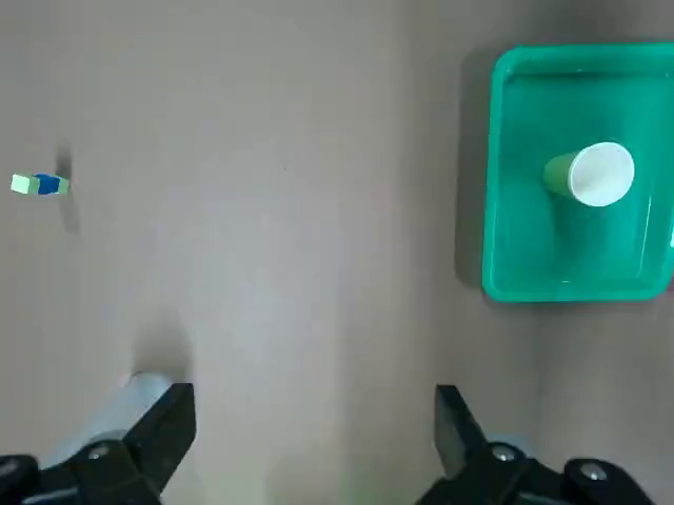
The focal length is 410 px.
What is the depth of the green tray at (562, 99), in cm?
54.0
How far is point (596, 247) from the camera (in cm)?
58.3
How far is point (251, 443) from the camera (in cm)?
66.3
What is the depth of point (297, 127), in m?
0.56
